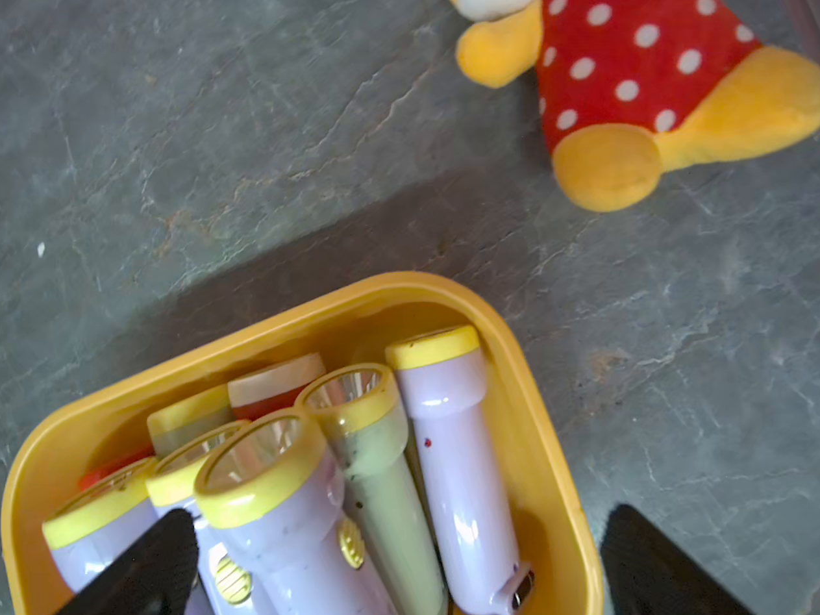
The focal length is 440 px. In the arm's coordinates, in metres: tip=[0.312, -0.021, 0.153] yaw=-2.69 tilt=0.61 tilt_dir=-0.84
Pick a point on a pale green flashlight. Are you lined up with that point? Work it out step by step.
Pale green flashlight: pixel (378, 480)
Going straight down, the gripper lands at: (439, 438)
Error right in the image ≈ -0.024 m
Error up in the image ≈ -0.014 m
Image right, in the arm's axes = (cos(yaw), sin(yaw)) = (cos(-2.69), sin(-2.69)) = (-0.900, -0.436)
Image up, in the arm's axes = (-sin(yaw), cos(yaw)) = (0.436, -0.900)
Move = error right × image right + error up × image up = -0.024 × (-0.900, -0.436) + (-0.014) × (0.436, -0.900) = (0.015, 0.023) m
Target = tip + move = (0.312, -0.021) + (0.015, 0.023) = (0.327, 0.002) m
Distance to move = √(0.015² + 0.023²) = 0.027 m
Lined up (within 0.02 m)? 0.027 ≥ 0.02, so no
